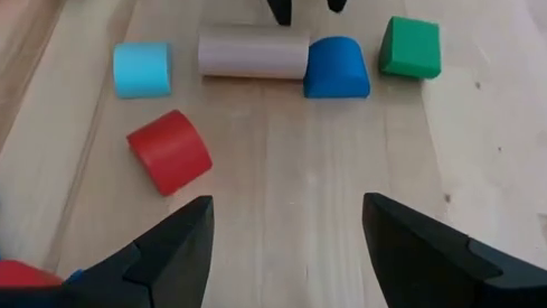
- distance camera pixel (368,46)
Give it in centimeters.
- 24.3 cm
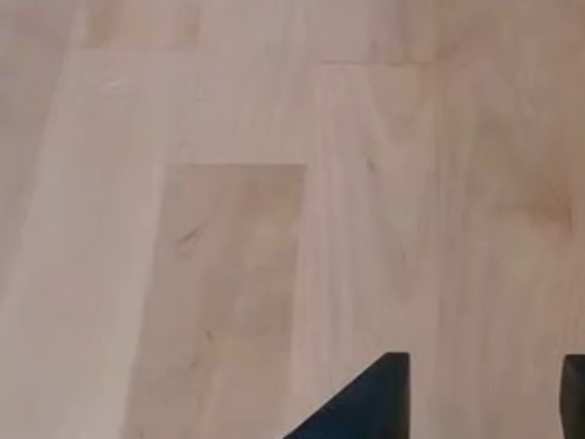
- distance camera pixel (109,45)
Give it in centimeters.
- 27.2 cm
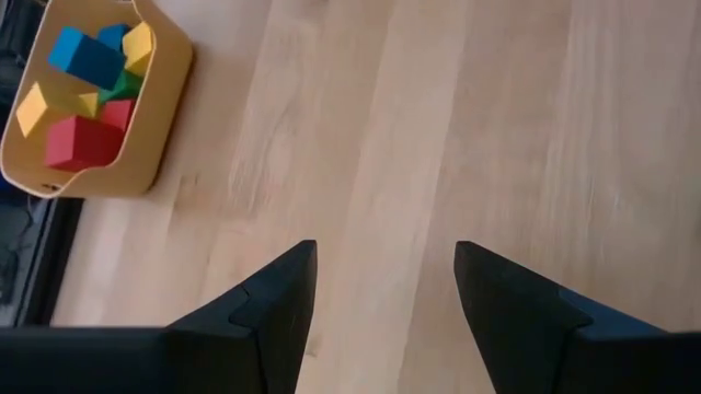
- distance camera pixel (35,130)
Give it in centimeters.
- 24.1 cm
